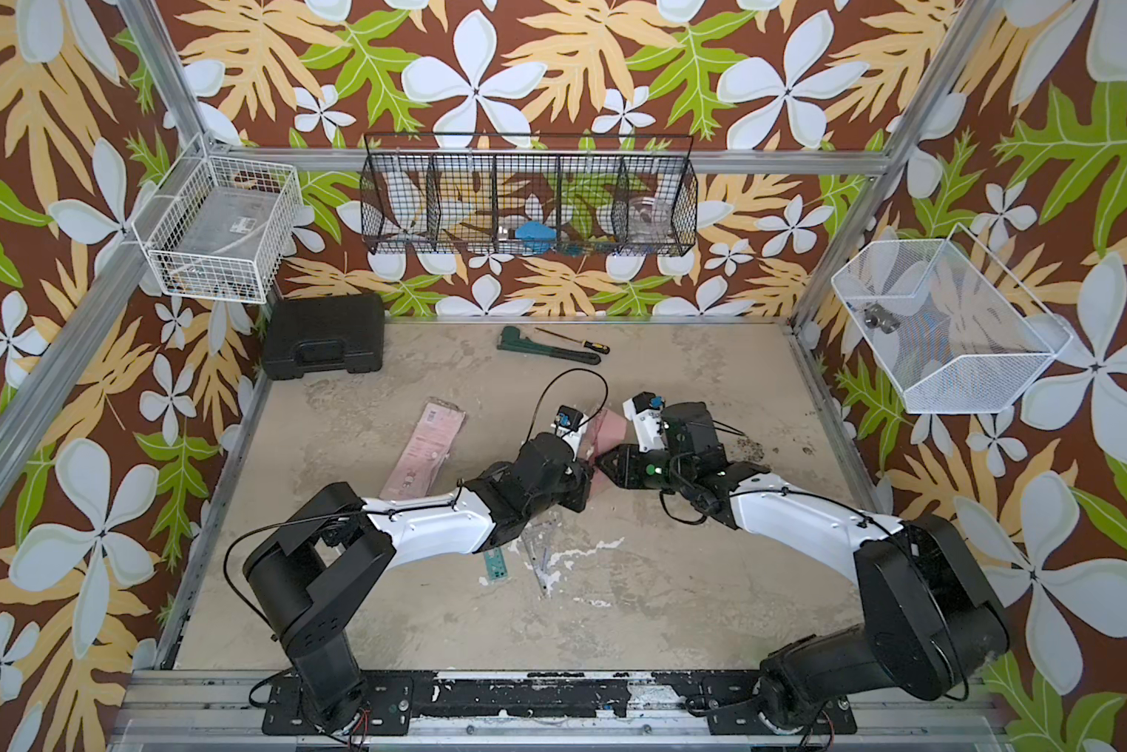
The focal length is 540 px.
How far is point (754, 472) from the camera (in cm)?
66.4
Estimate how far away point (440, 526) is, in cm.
56.1
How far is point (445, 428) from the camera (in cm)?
104.5
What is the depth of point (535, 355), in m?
1.180
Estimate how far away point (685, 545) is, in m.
0.909
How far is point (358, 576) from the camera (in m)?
0.455
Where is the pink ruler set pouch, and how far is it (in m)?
(418, 466), 0.985 m
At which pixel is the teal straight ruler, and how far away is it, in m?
(496, 562), 0.889 m
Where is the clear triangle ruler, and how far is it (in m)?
(538, 540), 0.910 m
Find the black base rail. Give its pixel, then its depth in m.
(387, 705), 0.755 m
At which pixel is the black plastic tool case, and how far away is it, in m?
(336, 333), 1.188 m
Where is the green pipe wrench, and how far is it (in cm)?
(512, 338), 117.9 cm
